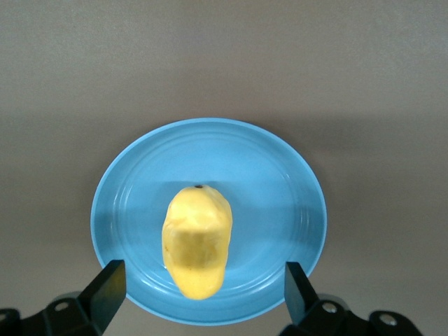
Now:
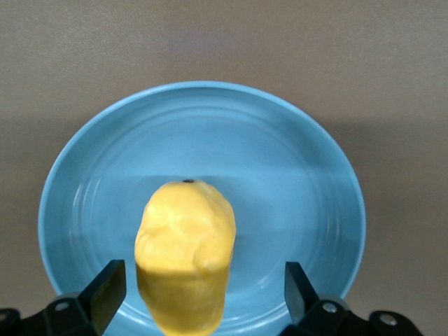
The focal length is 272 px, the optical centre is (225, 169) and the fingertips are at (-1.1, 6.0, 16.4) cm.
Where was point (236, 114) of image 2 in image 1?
[232, 137]
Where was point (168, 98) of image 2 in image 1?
[183, 128]
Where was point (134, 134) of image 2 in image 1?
[158, 152]
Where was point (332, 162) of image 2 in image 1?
[302, 172]
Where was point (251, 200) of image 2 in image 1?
[244, 198]
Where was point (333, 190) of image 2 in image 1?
[304, 191]
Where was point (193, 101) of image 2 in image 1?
[201, 129]
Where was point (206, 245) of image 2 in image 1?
[212, 231]
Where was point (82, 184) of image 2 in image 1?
[120, 188]
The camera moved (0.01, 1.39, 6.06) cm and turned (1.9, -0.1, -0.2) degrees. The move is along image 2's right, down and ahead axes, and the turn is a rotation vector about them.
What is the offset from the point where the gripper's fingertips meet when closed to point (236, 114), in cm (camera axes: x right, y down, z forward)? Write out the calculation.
In image 1: (232, 137)
Lens distortion: small
Corrected for the turn = (232, 137) rotated by (-1.9, 0.1, 0.2) degrees = (233, 146)
Shift in y = 146 − 114 = 32 px
Pixels from centre = 146 − 169 = -23 px
Depth = (focal length × move down − pixels from centre × move ahead) ÷ shift = (272 × 1.39 − (-23) × 6.06) ÷ 32 = (378.08 − (-139.38)) ÷ 32 = 517.46 ÷ 32 = 16.2 cm
Right of the camera = (x − centre x) × depth ÷ focal length = (236 − 225) × 16.2 ÷ 272 = 0.7 cm
Down from the camera = (y − centre y) × depth ÷ focal length = (114 − 169) × 16.2 ÷ 272 = -3.3 cm
From the fingertips = (right, down, depth) − fingertips = (0.7, -3.3, 16.2) − (-1.1, 6.0, 16.4) = (1.8, -9.3, -0.2) cm
Is that point where the fingertips would close? no
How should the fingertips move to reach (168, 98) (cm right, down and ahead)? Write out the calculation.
In image 1: (183, 128)
Lens distortion: small
Corrected for the turn = (183, 128) rotated by (-1.9, 0.1, 0.2) degrees = (184, 137)
Shift in y = 137 − 98 = 39 px
Pixels from centre = 137 − 169 = -32 px
Depth = (focal length × move down − pixels from centre × move ahead) ÷ shift = (272 × 1.39 − (-32) × 6.06) ÷ 39 = (378.08 − (-193.92)) ÷ 39 = 572 ÷ 39 = 14.7 cm
Right of the camera = (x − centre x) × depth ÷ focal length = (168 − 225) × 14.7 ÷ 272 = -3.1 cm
Down from the camera = (y − centre y) × depth ÷ focal length = (98 − 169) × 14.7 ÷ 272 = -3.8 cm
From the fingertips = (right, down, depth) − fingertips = (-3.1, -3.8, 14.7) − (-1.1, 6.0, 16.4) = (-2.0, -9.8, -1.7) cm
Is that point where the fingertips would close? no
